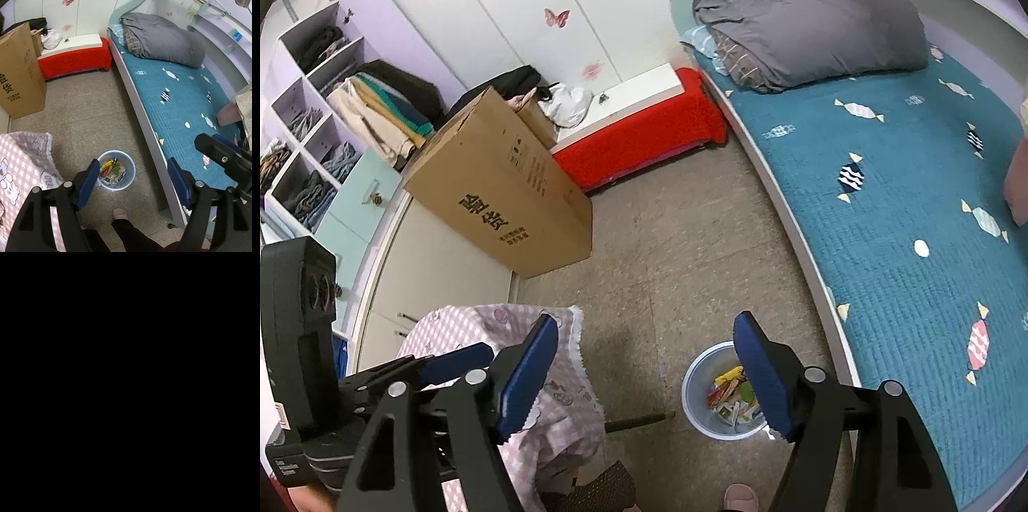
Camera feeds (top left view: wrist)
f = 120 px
(1) the depth at the teal quilted bed seen at (180, 108)?
Solution: 75.2 centimetres
(2) Work out how far the red bench seen at (74, 58) is from the grey duvet seen at (161, 39).
Solution: 84.5 centimetres
(3) Please compute the straight-line distance between the point at (223, 177) and the teal quilted bed seen at (180, 108).
Solution: 61.7 centimetres
(4) How much distance separates the camera from the red bench seen at (74, 58)?
Solution: 98.8 centimetres
(5) Which object has the greater depth, the grey duvet seen at (161, 39) or the point at (223, 177)?
Solution: the grey duvet seen at (161, 39)
(6) Which one is less deep in the scene, the point at (149, 160) or the point at (133, 103)?
Solution: the point at (133, 103)
(7) Checking: how far is the point at (91, 95) from my camera right now?
Solution: 116.3 centimetres
(8) Length of the straight line joining the point at (91, 95) and the point at (102, 191)?
Solution: 90.2 centimetres
